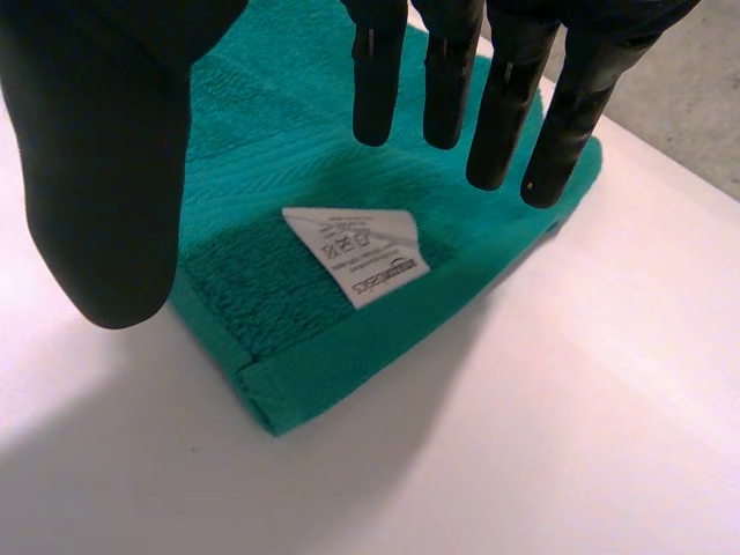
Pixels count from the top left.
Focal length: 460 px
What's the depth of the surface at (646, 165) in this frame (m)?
Approximately 0.499 m

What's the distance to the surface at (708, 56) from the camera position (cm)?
Approximately 54.2 cm

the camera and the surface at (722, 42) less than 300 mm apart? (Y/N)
N

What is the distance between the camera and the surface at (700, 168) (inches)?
Approximately 23.3 in

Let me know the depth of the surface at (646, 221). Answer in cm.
Approximately 33.6 cm

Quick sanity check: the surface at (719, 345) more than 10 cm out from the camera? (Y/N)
Y

